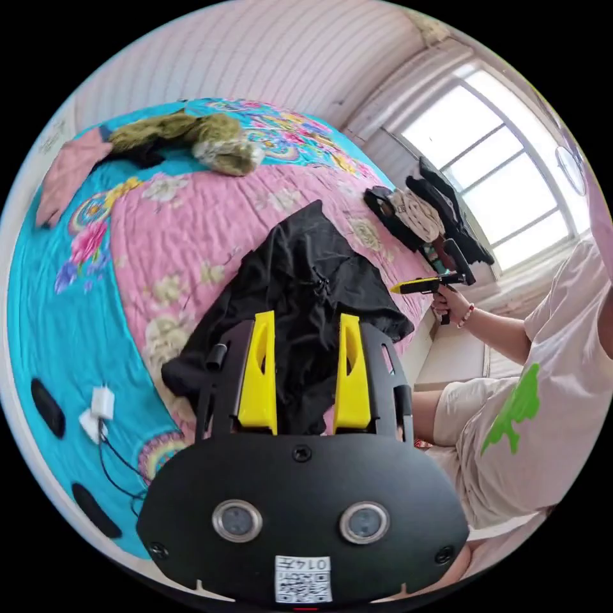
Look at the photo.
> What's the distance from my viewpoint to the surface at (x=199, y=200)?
33.5 centimeters
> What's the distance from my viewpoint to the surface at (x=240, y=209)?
38.3 centimeters
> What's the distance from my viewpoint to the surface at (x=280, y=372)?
28.1 centimeters
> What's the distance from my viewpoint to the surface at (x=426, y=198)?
57.4 centimeters
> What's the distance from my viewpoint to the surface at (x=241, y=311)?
29.4 centimeters
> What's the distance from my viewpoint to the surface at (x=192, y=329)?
27.0 centimeters
